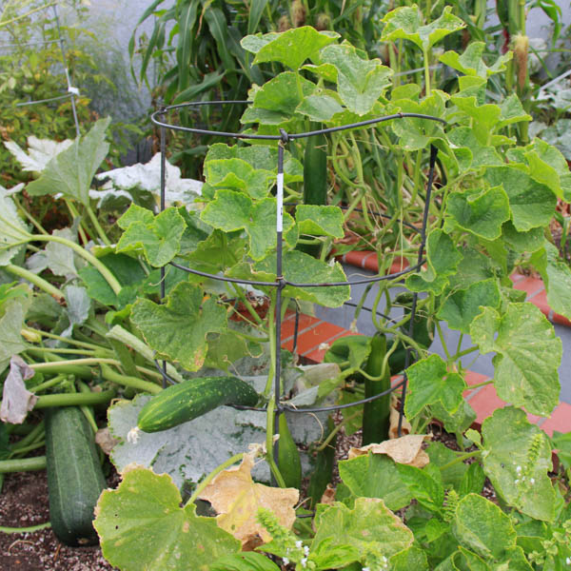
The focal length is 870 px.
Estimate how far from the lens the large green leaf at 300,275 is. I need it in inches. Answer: 42.1
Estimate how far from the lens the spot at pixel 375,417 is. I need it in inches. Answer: 48.2
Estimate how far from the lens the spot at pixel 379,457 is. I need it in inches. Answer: 41.5
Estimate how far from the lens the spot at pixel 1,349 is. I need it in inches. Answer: 51.4
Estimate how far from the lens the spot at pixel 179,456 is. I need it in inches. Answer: 44.6
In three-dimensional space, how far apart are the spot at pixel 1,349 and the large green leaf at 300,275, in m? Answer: 0.533
